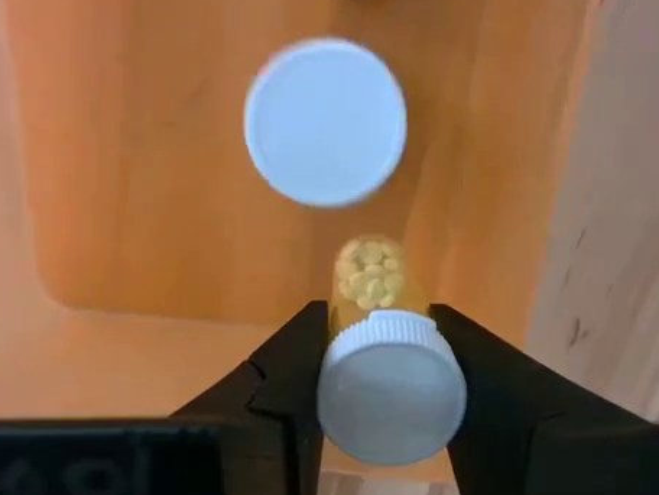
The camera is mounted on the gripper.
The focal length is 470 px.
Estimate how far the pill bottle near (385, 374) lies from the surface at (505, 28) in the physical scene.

0.139m.

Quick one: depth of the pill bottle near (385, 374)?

0.083m.

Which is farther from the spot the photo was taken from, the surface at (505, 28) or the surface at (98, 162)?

The surface at (98, 162).

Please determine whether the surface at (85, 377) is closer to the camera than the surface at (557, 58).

No.

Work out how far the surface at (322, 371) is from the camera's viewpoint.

0.084m.

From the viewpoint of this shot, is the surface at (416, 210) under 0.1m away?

No.

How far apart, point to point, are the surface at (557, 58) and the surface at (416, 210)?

0.074m.

